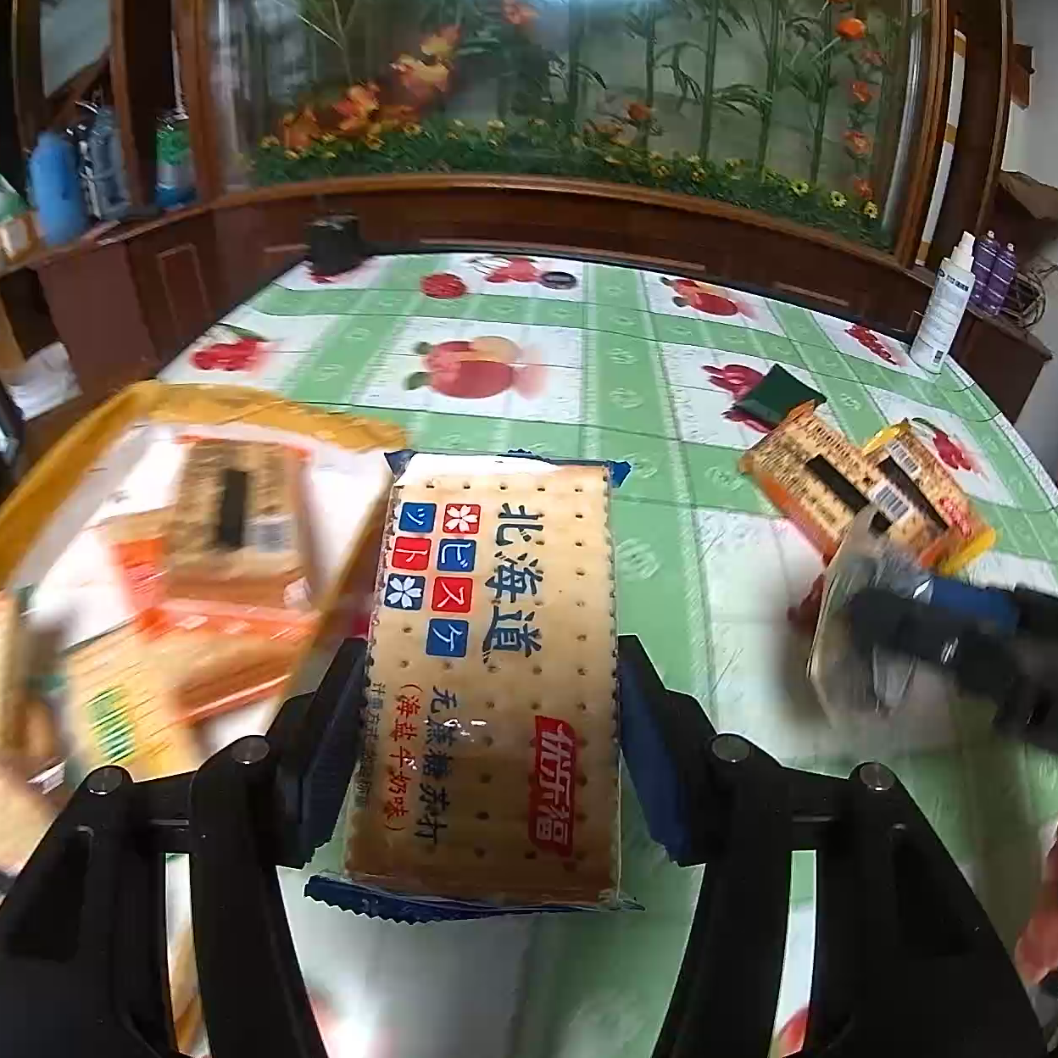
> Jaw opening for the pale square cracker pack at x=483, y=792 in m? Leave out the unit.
0.053
